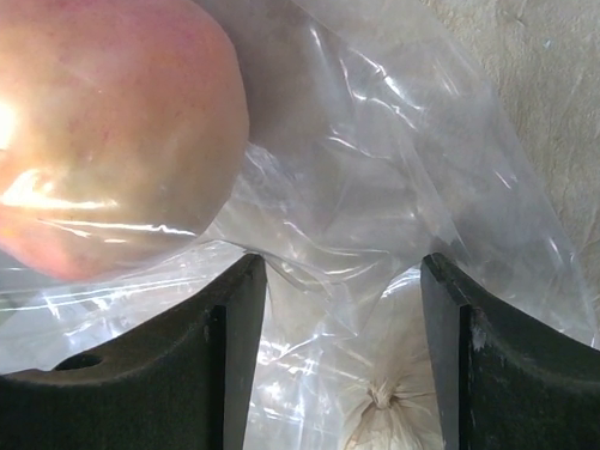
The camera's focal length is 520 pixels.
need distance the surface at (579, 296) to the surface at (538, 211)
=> 2.7 centimetres
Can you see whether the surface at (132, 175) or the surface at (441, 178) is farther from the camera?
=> the surface at (441, 178)
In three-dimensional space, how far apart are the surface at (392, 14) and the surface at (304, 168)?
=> 4.9 centimetres
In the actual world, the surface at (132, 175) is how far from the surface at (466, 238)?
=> 8.5 centimetres
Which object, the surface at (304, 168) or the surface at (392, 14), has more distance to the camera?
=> the surface at (304, 168)
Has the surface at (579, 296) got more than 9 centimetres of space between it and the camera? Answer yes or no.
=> yes
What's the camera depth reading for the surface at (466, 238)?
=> 13.7 centimetres
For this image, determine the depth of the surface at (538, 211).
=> 12.5 centimetres
